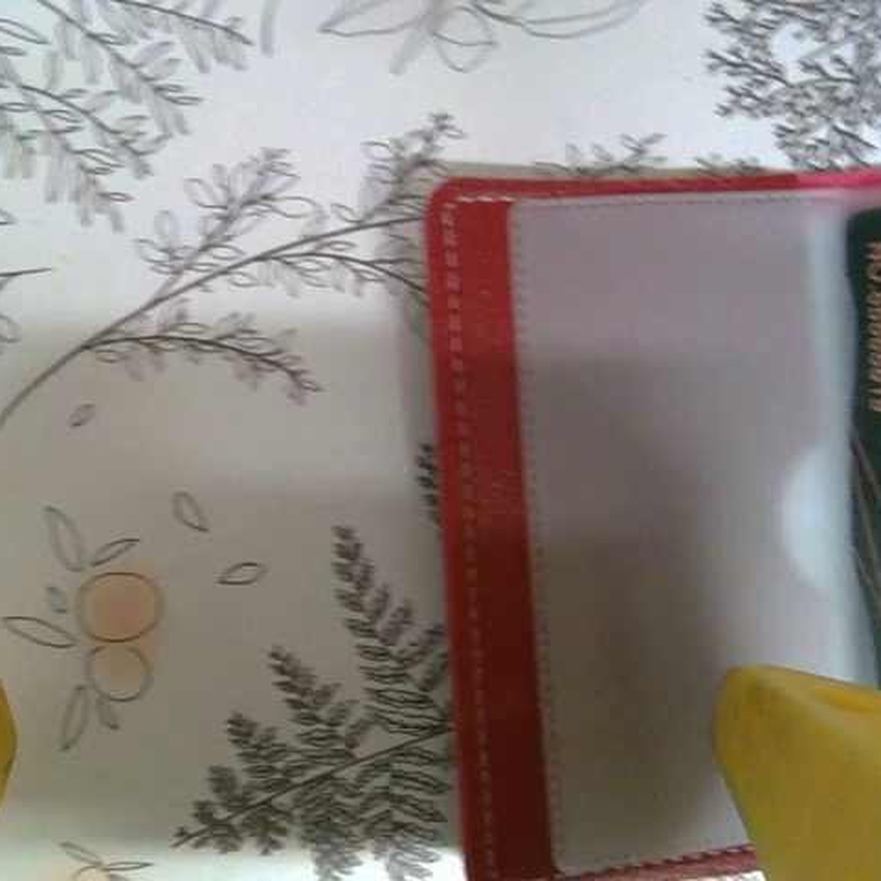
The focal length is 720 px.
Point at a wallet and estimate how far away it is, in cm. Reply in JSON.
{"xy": [645, 338], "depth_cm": 10.8}
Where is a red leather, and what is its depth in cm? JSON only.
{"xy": [485, 531], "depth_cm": 10.6}
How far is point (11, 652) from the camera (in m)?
0.109
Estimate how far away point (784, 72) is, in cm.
11.0
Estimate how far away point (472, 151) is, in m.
0.110
